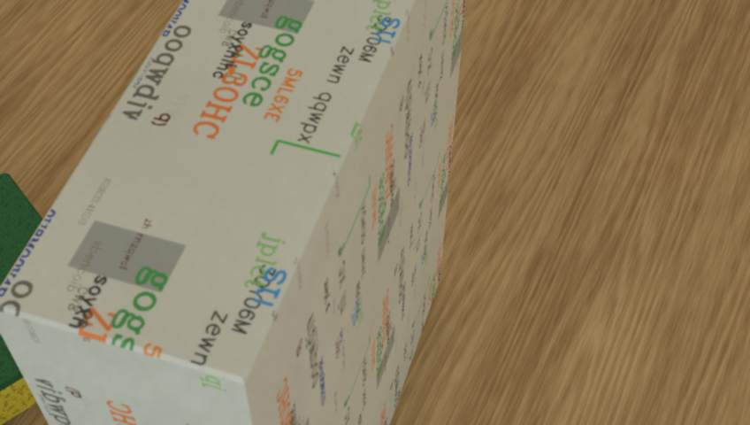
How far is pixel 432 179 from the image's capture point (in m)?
0.347

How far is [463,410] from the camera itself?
0.406 metres

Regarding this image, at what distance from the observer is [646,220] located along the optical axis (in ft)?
1.512

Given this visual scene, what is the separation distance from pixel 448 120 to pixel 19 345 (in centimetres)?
18.0

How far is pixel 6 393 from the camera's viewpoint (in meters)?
0.389

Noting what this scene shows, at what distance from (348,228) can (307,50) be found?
0.133ft

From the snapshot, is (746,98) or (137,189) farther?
(746,98)

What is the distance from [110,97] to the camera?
0.503 meters

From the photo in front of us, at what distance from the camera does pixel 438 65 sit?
303 millimetres

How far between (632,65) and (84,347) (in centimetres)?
37.8

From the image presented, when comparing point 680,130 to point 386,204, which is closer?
point 386,204

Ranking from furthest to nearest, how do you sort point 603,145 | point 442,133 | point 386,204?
1. point 603,145
2. point 442,133
3. point 386,204

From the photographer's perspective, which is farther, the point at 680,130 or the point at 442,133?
the point at 680,130

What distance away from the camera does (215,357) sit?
0.625 feet

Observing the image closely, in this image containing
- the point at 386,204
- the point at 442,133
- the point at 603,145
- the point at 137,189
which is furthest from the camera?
the point at 603,145

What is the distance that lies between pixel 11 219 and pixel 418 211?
181 mm

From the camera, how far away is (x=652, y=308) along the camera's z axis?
434mm

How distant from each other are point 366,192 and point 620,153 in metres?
0.260

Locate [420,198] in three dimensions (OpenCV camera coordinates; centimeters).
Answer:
(1.4, -0.4, 33.4)

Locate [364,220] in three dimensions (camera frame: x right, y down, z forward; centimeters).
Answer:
(-0.2, 0.2, 25.6)

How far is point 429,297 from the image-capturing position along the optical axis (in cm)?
42.2

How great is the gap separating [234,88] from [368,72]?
0.029 metres

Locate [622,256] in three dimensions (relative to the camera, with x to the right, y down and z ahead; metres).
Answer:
(0.103, 0.018, 0.450)
